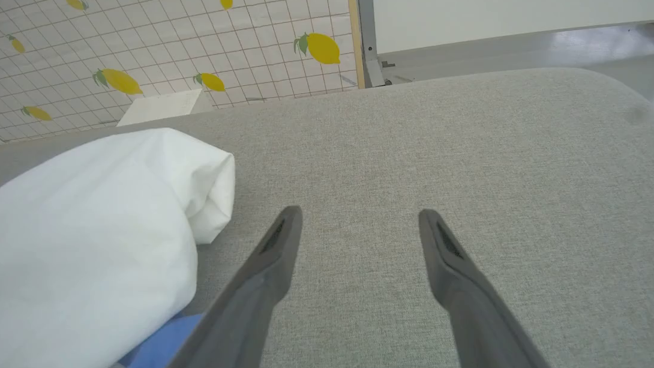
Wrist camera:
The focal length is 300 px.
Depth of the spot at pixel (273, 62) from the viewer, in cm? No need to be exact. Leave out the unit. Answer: 84
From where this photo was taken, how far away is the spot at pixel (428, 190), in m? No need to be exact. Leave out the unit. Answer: 0.24
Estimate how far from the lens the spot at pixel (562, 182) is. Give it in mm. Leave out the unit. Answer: 228
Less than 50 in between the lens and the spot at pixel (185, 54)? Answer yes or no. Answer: yes
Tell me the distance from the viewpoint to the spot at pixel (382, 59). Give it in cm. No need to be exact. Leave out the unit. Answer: 101
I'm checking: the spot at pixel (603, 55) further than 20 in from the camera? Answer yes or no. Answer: yes
